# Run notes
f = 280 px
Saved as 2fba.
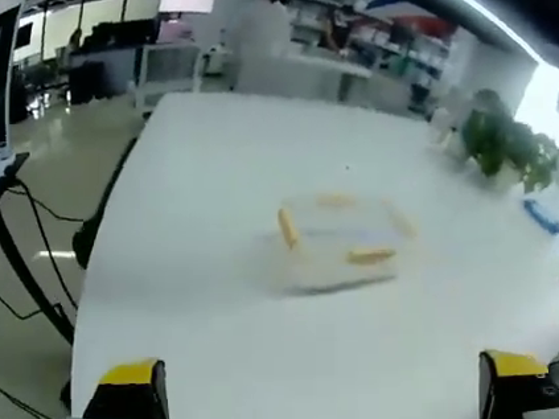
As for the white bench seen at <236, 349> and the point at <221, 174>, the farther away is the point at <221, 174>.
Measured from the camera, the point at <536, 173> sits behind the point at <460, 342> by 35 cm.
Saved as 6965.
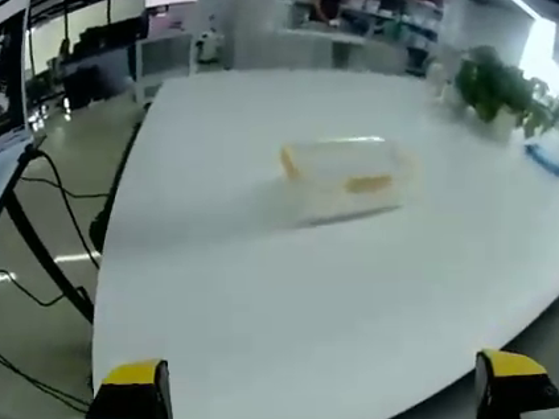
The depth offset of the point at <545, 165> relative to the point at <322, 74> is -48 cm.
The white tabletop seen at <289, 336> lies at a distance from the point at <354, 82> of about 104 cm.
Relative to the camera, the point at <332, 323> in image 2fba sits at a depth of 32 cm.
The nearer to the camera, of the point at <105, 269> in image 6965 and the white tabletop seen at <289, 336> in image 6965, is the white tabletop seen at <289, 336> in image 6965.
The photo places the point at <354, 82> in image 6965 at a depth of 102 cm.
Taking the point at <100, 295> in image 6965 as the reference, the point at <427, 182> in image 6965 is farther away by 19 cm.
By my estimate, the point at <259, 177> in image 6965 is 47 cm from the camera.
